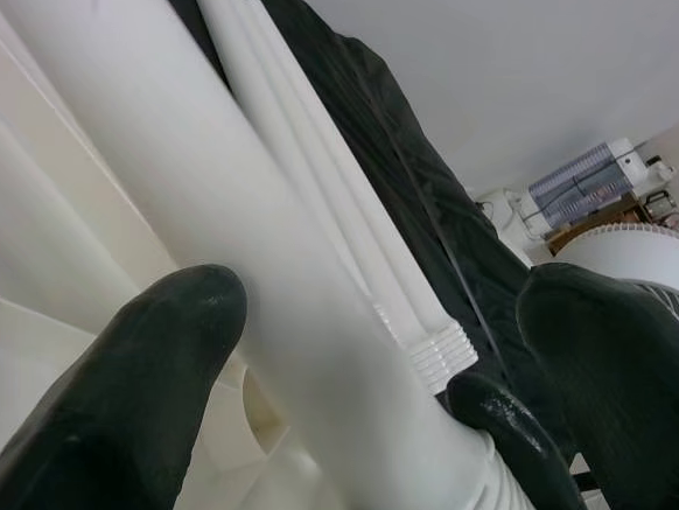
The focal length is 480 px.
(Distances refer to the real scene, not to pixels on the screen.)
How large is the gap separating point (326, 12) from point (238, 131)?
0.508 metres

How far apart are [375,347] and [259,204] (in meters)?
0.041

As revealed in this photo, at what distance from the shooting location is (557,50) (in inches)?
31.49

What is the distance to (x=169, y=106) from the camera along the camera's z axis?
0.348 feet

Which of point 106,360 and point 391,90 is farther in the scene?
point 391,90

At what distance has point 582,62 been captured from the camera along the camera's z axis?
0.845 metres

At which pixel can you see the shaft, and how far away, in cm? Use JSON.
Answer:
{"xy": [194, 175], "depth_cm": 10.4}

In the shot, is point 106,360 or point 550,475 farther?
point 550,475

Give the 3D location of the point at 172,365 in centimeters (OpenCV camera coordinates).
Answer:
(-2.4, 1.6, 6.9)

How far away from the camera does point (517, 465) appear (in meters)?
0.122

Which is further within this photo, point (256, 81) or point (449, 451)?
point (256, 81)

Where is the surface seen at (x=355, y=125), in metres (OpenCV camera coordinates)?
(0.016, -0.130, 0.475)

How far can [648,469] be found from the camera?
65 mm

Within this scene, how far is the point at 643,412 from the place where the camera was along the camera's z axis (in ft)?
0.217

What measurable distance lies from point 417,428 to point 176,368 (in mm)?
57

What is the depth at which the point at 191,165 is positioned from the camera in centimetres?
10.4

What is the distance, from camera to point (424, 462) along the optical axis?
10.1 centimetres

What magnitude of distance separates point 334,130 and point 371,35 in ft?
1.022
